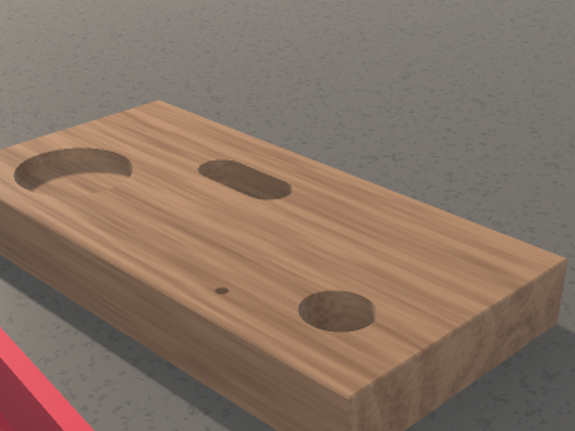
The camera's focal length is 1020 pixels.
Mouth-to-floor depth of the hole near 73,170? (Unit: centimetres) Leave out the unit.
0.6
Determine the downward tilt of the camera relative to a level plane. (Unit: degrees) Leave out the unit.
26
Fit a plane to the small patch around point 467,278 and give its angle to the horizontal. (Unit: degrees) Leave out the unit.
0
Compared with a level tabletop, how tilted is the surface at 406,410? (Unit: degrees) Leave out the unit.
90
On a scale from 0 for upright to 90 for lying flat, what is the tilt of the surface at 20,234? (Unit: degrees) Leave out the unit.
0
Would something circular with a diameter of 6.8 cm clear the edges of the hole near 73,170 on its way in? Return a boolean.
false
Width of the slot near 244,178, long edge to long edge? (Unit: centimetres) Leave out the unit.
1.8
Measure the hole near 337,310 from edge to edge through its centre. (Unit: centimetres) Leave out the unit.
2.2
